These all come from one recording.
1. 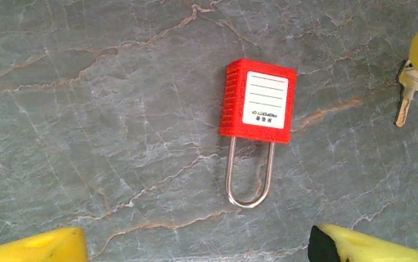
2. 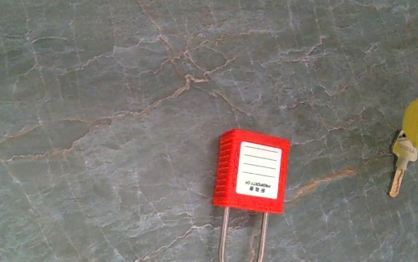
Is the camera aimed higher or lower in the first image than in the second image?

lower

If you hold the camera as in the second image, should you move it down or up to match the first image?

down

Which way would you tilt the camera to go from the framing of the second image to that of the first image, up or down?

down

